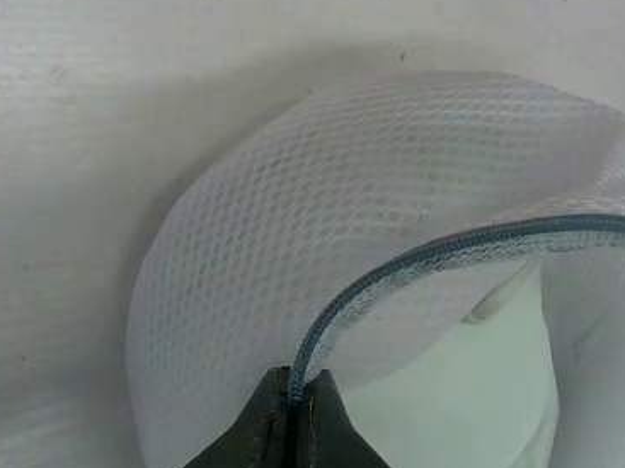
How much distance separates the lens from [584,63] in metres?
0.310

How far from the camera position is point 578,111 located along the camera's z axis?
169 millimetres

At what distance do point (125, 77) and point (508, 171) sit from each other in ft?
0.373

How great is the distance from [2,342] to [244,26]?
4.74 inches

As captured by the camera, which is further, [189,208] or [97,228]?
[97,228]

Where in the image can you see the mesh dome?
(370, 193)

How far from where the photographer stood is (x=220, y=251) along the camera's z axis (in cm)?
16.6

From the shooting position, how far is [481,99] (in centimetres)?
17.2

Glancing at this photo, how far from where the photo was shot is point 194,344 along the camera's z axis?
0.540ft

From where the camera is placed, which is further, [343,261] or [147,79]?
[147,79]

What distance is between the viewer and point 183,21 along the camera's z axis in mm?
207

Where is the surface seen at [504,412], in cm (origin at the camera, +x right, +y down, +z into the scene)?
(5.9, 5.5, 19.8)

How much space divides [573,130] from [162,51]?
12.1 centimetres

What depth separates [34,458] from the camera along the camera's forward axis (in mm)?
193

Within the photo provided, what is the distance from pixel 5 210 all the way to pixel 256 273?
0.077 meters

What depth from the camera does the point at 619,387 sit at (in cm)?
19.7

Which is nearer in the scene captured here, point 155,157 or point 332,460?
point 332,460

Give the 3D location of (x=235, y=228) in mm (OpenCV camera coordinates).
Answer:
(-19, -1, 167)
